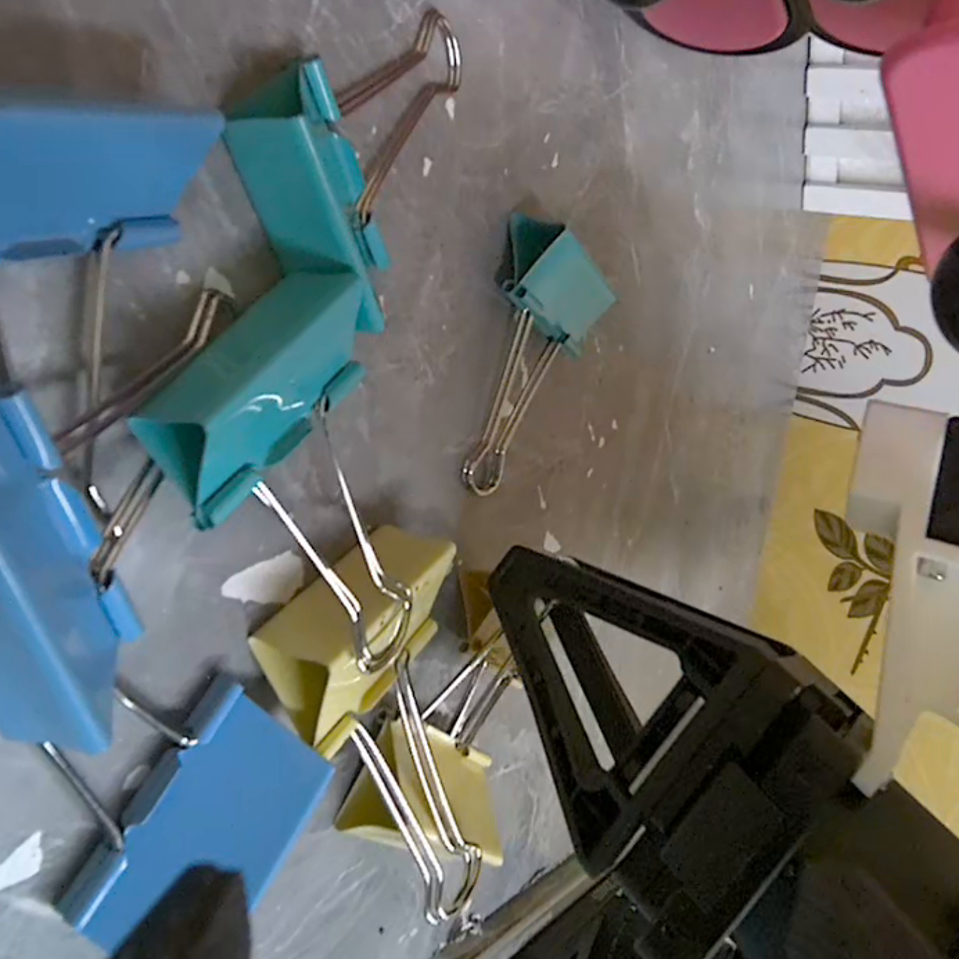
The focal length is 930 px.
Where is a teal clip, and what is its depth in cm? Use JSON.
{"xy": [227, 423], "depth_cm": 16.4}
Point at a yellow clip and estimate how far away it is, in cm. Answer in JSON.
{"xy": [301, 647], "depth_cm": 21.3}
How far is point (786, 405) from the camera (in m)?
0.693
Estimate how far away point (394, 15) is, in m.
0.222
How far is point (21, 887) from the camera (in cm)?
17.1
